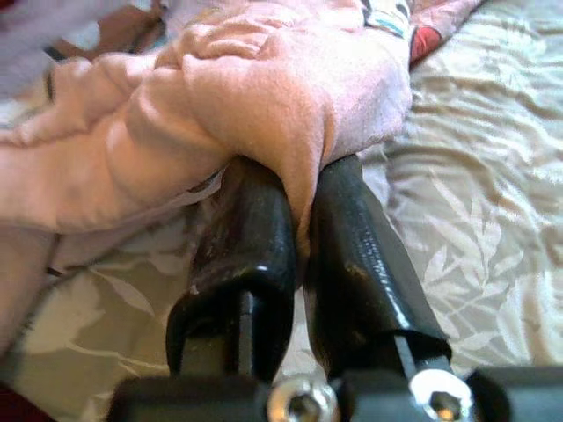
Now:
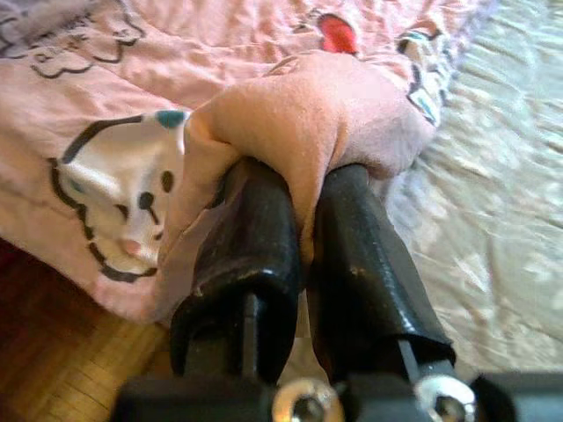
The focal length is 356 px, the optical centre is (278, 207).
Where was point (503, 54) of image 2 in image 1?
out of view
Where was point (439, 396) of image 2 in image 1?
on the gripper
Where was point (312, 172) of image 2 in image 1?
moved
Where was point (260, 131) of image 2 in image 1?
moved
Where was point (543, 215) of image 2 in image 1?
out of view
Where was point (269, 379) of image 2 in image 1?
on the gripper
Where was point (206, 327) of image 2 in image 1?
on the gripper
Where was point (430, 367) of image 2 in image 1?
on the gripper
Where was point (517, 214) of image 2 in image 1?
out of view
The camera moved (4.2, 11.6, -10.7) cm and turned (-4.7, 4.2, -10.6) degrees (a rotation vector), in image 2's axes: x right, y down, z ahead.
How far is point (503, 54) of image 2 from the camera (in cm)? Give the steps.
Same point in image 1: out of view, so can't triangulate
Depth ~ 56.4 cm
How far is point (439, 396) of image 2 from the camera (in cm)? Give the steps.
Same point in image 1: it moves with the camera, so can't triangulate
Depth ~ 5.7 cm
